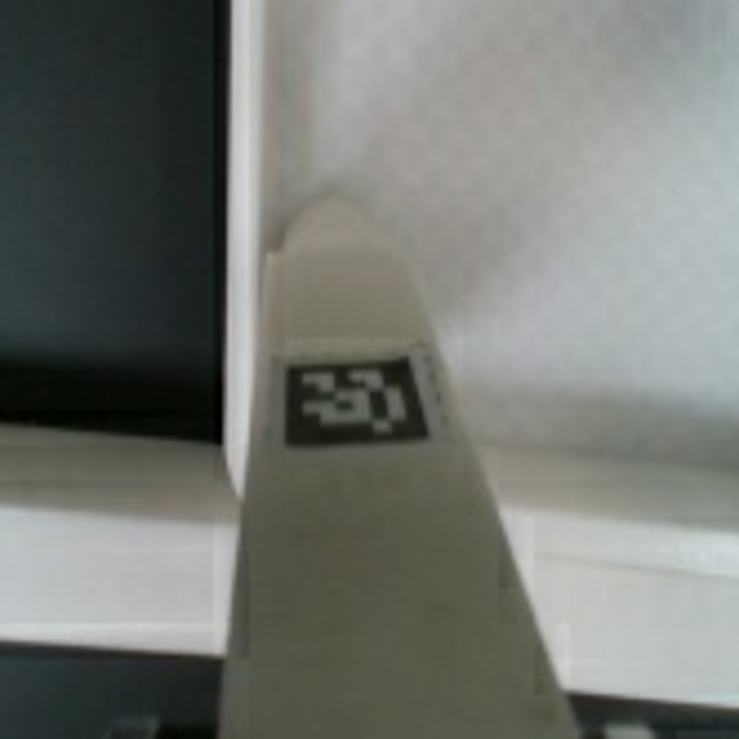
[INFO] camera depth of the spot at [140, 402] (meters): 0.187
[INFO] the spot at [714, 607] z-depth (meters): 0.182
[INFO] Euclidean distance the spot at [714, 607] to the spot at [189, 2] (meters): 0.156
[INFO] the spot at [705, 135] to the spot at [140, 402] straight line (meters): 0.153
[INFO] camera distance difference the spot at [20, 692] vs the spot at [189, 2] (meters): 0.027
